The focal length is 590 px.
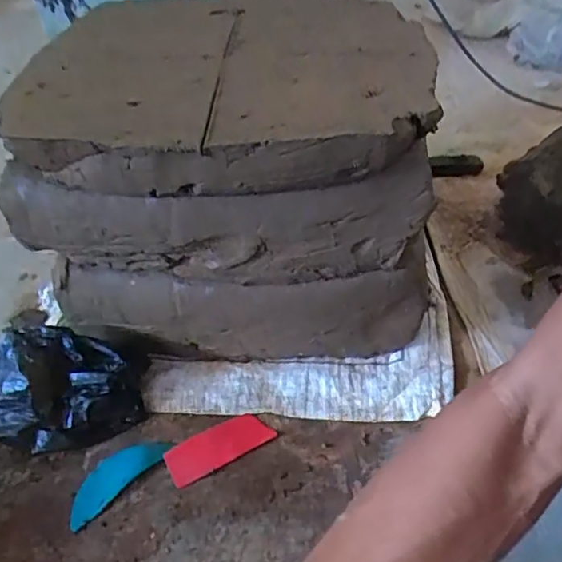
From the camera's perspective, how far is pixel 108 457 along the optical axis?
0.599 metres

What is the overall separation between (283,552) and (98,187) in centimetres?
36.5

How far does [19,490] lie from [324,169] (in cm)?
43.1

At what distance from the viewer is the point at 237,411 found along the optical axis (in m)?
0.630

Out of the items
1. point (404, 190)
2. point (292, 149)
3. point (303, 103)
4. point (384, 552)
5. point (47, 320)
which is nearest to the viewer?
point (384, 552)

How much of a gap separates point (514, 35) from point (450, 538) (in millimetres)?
1210

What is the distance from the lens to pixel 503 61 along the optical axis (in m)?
1.257

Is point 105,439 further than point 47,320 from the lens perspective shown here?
No

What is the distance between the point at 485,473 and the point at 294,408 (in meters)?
0.324

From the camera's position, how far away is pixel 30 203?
0.559m

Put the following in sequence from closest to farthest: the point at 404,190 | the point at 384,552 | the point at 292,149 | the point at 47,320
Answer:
the point at 384,552 → the point at 292,149 → the point at 404,190 → the point at 47,320

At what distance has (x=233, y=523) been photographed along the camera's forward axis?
0.534 m

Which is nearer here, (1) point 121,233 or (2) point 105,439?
(1) point 121,233

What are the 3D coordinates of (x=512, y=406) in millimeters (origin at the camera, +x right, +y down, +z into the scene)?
(129, 70, 323)

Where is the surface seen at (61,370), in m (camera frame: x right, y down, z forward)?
(-0.225, 0.092, 0.602)

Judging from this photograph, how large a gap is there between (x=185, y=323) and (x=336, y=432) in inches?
7.79

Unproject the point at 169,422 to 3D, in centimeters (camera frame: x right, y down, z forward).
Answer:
(-12.0, 15.3, 63.1)

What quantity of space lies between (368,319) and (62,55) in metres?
0.417

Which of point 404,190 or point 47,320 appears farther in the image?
point 47,320

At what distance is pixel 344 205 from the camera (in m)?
0.510

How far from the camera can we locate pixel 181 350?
68.0 centimetres

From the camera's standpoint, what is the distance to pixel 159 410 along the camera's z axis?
64.1 cm

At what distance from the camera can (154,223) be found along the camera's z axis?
21.42 inches
